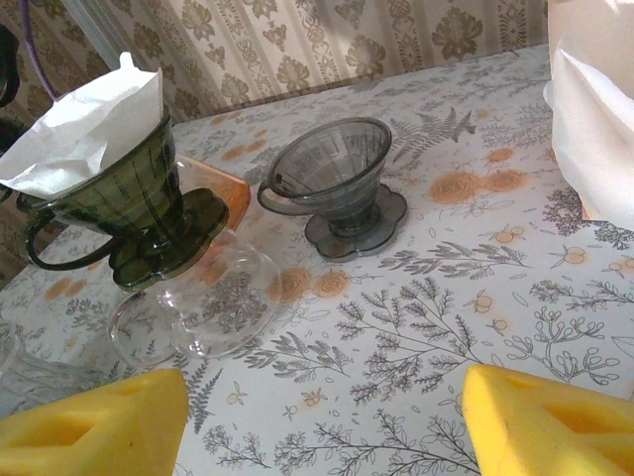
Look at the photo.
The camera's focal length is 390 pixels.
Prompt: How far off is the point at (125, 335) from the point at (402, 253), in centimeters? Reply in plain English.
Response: Measured point to point, the point at (402, 253) and the point at (125, 335) are 28.1 centimeters apart.

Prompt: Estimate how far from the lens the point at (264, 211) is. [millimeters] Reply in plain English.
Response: From the lens, the point at (264, 211) is about 446 millimeters away.

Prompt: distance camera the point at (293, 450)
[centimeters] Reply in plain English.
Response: The point at (293, 450) lies at roughly 23.7 centimeters from the camera.

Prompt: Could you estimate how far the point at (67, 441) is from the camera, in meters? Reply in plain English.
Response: The point at (67, 441) appears at a camera distance of 0.071 meters.

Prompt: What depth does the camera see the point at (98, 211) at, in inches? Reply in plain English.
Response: The camera is separated from the point at (98, 211) by 8.6 inches.

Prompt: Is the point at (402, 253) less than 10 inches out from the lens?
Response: no

